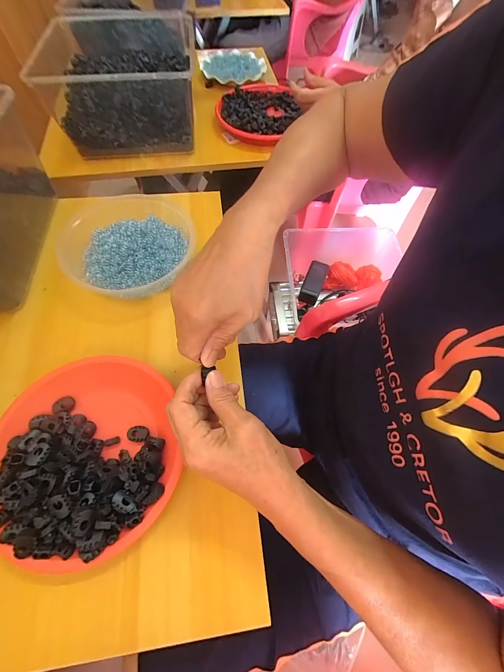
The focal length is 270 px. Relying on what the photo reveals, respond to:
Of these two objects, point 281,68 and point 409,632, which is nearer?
point 409,632

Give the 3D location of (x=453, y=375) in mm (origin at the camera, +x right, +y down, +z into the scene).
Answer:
(129, 25, 172)

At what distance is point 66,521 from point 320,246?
0.759 metres

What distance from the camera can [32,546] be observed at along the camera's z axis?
0.231 m

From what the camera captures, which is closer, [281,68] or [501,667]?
[501,667]

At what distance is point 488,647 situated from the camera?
18.5cm

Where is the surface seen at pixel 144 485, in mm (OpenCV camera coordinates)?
(-104, 145, 261)

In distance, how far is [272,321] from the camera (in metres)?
0.955

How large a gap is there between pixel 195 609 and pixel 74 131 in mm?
802

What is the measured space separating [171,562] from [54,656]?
0.107 metres

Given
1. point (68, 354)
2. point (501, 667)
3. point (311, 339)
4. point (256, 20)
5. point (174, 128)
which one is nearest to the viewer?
point (501, 667)

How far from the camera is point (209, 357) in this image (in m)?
0.242

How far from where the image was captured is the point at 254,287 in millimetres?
218

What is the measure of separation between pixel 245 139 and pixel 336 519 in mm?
723

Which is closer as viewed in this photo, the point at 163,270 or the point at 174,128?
the point at 163,270

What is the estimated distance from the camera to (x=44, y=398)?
0.994 ft

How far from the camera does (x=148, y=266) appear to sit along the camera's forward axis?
0.389 meters

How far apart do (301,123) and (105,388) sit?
0.366 meters

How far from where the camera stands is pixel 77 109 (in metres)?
0.578

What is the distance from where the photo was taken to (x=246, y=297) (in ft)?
0.717

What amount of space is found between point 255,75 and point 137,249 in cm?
71.6

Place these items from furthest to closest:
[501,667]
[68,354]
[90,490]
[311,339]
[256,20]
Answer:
1. [256,20]
2. [311,339]
3. [68,354]
4. [90,490]
5. [501,667]

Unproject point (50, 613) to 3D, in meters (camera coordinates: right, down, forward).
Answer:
(-0.178, 0.245, 0.237)
